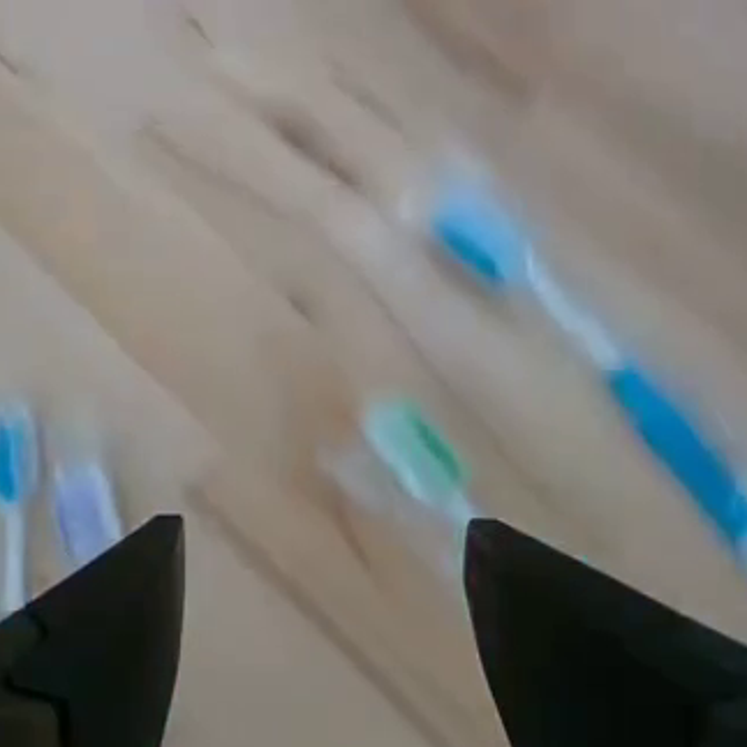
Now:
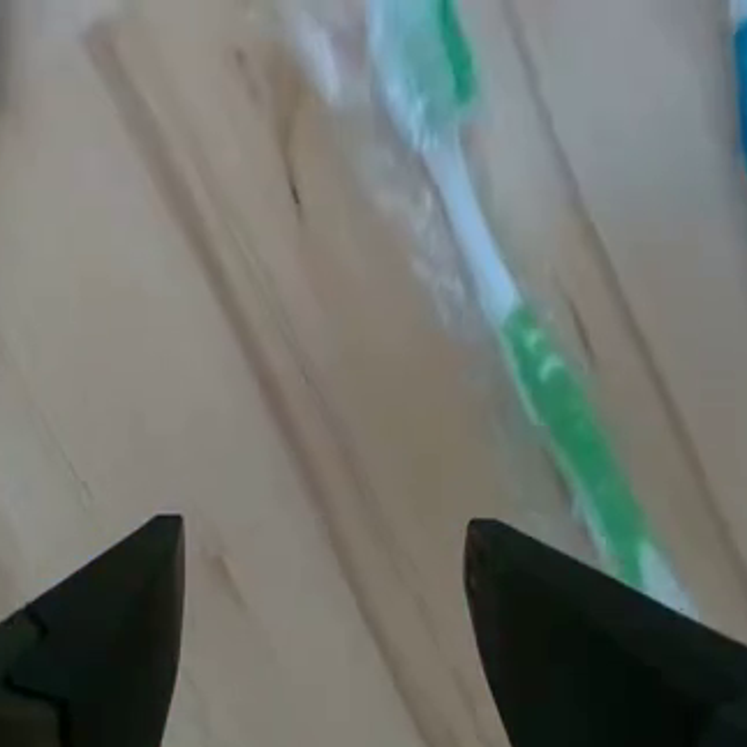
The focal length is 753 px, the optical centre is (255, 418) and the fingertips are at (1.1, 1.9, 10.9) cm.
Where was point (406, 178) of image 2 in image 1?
[437, 530]
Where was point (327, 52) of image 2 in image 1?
[355, 470]
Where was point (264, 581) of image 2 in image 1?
out of view
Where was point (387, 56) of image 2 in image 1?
[398, 463]
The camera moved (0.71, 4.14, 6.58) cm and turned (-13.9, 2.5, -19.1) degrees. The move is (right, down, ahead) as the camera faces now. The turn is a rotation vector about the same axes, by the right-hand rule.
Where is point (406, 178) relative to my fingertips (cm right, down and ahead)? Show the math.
Match in image 1: (437, 530)
Lens distortion: small
Corrected for the turn = (437, 530) rotated by (13.9, -2.5, 19.1) degrees = (385, 396)
Parallax in y = 396 − 178 = 218 px
Pixels from centre = 396 − 418 = -22 px
Depth = (focal length × move down − pixels from centre × move ahead) / parallax = (753 × 4.14 − (-22) × 6.58) / 218 = (3117.42 − (-144.76)) / 218 = 3262.18 / 218 = 15.0 cm
Right of the camera = (x − centre x) × depth / focal length = (406 − 255) × 15.0 / 753 = 3.0 cm
Down from the camera = (y − centre y) × depth / focal length = (178 − 418) × 15.0 / 753 = -4.8 cm
From the fingertips = (right, down, depth) − fingertips = (3.0, -4.8, 15.0) − (1.1, 1.9, 10.9) = (1.9, -6.7, 4.1) cm
Would closing now pinch that exact spot? no
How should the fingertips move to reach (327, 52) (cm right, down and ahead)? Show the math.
Match in image 1: (355, 470)
Lens distortion: small
Corrected for the turn = (355, 470) rotated by (13.9, -2.5, 19.1) degrees = (331, 314)
Parallax in y = 314 − 52 = 262 px
Pixels from centre = 314 − 418 = -104 px
Depth = (focal length × move down − pixels from centre × move ahead) / parallax = (753 × 4.14 − (-104) × 6.58) / 262 = (3117.42 − (-684.32)) / 262 = 3801.74 / 262 = 14.5 cm
Right of the camera = (x − centre x) × depth / focal length = (327 − 255) × 14.5 / 753 = 1.4 cm
Down from the camera = (y − centre y) × depth / focal length = (52 − 418) × 14.5 / 753 = -7.0 cm
From the fingertips = (right, down, depth) − fingertips = (1.4, -7.0, 14.5) − (1.1, 1.9, 10.9) = (0.3, -8.9, 3.6) cm
Would closing now pinch that exact spot? no
